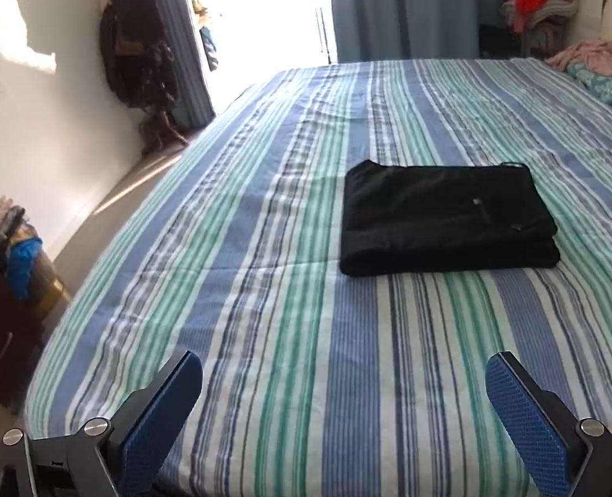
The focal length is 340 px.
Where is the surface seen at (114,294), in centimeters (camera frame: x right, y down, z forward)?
(-33.3, 7.7, 53.1)

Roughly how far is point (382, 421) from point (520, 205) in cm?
34.8

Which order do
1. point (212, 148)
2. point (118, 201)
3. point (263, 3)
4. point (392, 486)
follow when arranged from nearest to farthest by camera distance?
point (392, 486) < point (212, 148) < point (118, 201) < point (263, 3)

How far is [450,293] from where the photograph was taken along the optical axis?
396 mm

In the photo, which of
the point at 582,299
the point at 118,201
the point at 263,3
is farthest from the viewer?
the point at 263,3

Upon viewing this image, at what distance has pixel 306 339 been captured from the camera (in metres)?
0.385

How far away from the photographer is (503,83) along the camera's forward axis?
108.6 centimetres

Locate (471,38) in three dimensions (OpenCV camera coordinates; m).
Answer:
(1.094, -1.461, 1.851)

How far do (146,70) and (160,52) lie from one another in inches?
6.57

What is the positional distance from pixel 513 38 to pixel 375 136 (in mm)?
2001

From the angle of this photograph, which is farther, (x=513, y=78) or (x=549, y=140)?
(x=513, y=78)

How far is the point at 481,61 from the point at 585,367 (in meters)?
1.654

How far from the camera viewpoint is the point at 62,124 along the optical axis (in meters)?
1.711

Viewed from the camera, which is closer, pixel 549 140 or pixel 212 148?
pixel 549 140

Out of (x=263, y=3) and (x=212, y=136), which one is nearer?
(x=212, y=136)

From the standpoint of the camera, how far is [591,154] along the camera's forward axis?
0.624 metres

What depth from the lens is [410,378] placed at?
31.7 centimetres

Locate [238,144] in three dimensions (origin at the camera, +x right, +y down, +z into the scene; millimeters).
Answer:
(-194, -289, 930)

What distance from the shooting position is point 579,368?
0.268m

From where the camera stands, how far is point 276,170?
2.479 feet

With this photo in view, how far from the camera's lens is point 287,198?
64.9cm

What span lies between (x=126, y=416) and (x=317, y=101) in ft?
3.875

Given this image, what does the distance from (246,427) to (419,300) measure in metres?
0.244
